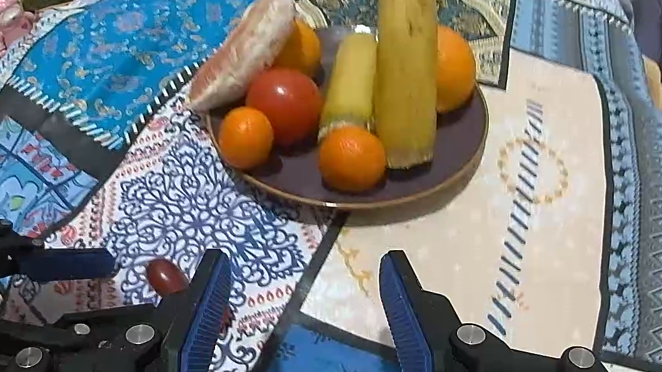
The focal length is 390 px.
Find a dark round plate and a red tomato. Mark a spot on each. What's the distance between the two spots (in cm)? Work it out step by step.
Dark round plate: at (290, 174), depth ~ 23.4 cm
Red tomato: at (287, 95), depth ~ 22.7 cm
Gap across the image ~ 4.7 cm
Depth gap = 23.4 - 22.7 = 0.7 cm
Straight-line distance = sqrt(gap across the image**2 + depth gap**2) = sqrt(4.7**2 + 0.7**2) = 4.8 cm
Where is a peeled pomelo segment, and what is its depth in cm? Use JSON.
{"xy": [259, 36], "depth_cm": 23.0}
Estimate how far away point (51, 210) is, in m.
0.236
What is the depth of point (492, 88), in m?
0.282
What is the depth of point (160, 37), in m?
0.355
